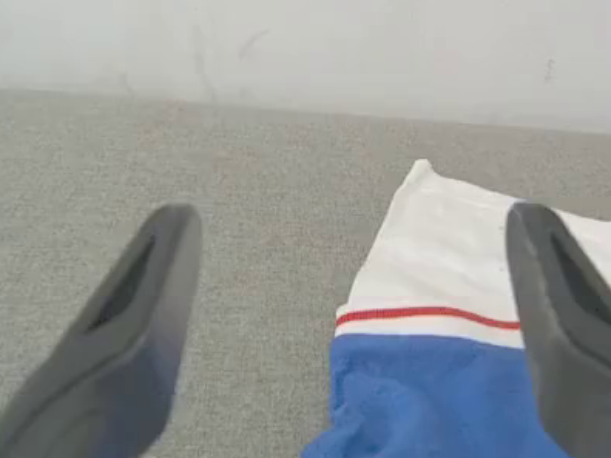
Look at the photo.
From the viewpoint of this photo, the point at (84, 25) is 57.0 cm away.
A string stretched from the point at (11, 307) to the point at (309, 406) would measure 12.7 cm.
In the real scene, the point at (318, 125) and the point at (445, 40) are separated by 16.4 cm, point to point.
